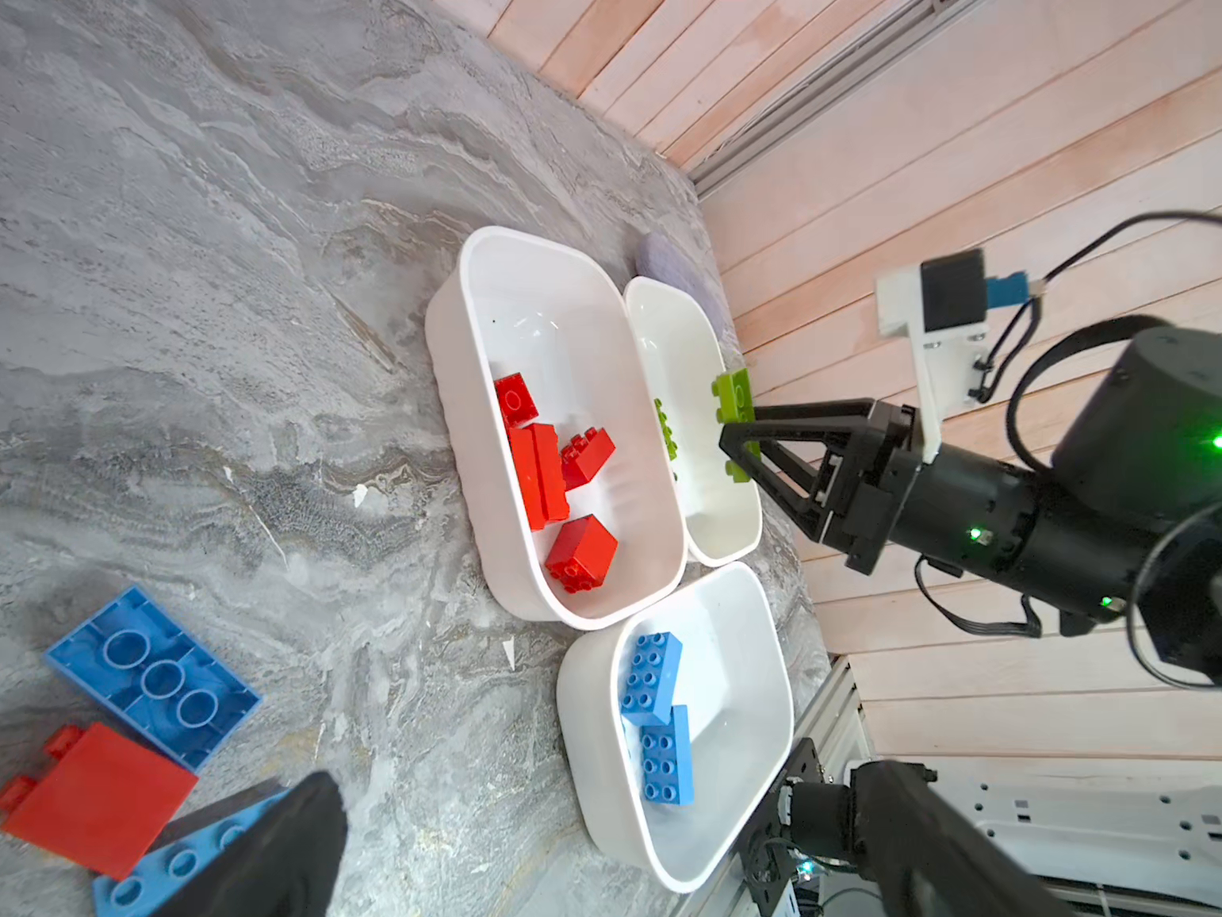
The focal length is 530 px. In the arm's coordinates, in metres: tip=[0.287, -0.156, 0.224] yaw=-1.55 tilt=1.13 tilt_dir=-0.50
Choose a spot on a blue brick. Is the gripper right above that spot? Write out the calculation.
Blue brick: at (129, 656)
Spot straight below the gripper: (233, 780)
Gap right in the picture ≈ -0.050 m
Gap up in the picture ≈ 0.040 m
Picture right, in the arm's axes = (cos(yaw), sin(yaw)) = (cos(-1.55), sin(-1.55)) = (0.021, -1.000)
Picture up, in the arm's axes = (-sin(yaw), cos(yaw)) = (1.000, 0.021)
Move = gap right · picture right + gap up · picture up = -0.050 · (0.021, -1.000) + 0.040 · (1.000, 0.021) = (0.039, 0.051) m
New position = tip + move = (0.287, -0.156) + (0.039, 0.051) = (0.326, -0.105) m
Distance to move = √(0.039² + 0.051²) = 0.064 m
Lined up (within 0.02 m)? 0.064 ≥ 0.02, so no
